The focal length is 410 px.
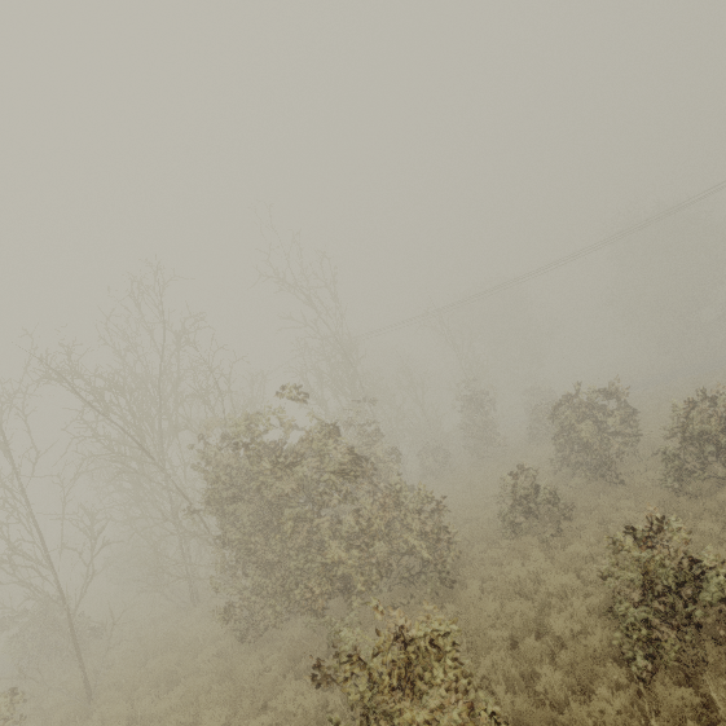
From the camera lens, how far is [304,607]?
30.5ft

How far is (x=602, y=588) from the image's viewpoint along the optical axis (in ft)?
26.8

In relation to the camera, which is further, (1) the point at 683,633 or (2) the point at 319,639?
(2) the point at 319,639

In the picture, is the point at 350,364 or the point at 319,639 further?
the point at 350,364

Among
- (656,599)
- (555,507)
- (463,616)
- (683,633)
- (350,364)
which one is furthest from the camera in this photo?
(350,364)

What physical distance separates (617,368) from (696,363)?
18922 millimetres

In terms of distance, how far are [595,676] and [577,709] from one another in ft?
3.82

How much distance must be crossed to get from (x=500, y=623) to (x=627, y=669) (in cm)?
279

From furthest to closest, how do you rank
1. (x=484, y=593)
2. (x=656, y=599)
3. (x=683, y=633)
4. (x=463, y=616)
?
(x=484, y=593)
(x=463, y=616)
(x=683, y=633)
(x=656, y=599)

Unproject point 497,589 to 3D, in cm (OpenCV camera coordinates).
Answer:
(319, 537, 973)

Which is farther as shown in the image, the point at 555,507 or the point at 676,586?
the point at 555,507

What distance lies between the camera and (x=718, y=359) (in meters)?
33.3

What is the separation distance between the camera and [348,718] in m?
7.72

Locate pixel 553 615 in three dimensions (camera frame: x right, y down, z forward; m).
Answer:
(3.74, 4.97, 8.05)

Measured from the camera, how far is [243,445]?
8739 mm

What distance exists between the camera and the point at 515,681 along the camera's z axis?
23.2 ft

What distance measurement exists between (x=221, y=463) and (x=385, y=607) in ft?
18.1

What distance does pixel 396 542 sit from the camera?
11.6 metres

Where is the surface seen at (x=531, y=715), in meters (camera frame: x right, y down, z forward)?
(2.57, 5.37, 6.27)
